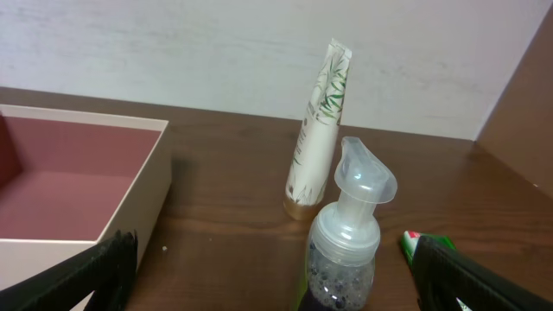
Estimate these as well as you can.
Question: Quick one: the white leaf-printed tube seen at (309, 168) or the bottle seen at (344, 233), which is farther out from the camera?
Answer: white leaf-printed tube

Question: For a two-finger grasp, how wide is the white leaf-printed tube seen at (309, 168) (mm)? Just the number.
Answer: 39

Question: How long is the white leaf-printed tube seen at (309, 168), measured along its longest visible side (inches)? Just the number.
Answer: 8.1

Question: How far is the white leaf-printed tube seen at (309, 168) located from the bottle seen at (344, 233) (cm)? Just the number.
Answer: 15.1

